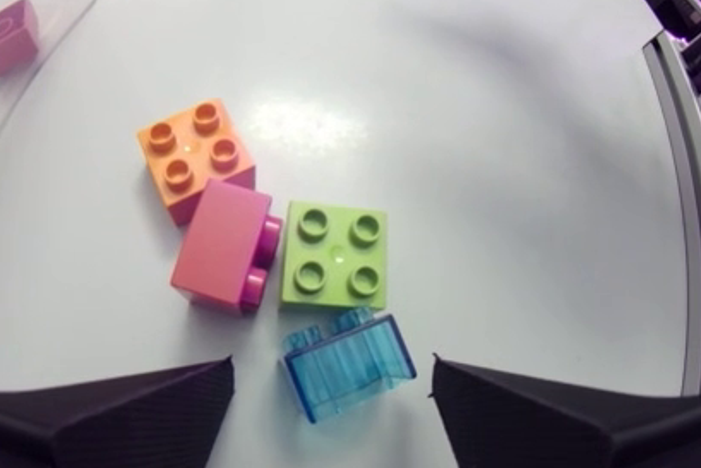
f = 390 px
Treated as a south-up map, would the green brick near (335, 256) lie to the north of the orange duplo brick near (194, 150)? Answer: yes
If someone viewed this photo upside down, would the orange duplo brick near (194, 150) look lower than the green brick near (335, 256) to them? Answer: yes
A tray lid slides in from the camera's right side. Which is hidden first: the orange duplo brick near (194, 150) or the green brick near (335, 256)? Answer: the green brick
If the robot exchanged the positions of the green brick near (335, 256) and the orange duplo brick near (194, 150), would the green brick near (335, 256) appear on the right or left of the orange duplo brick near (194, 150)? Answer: left
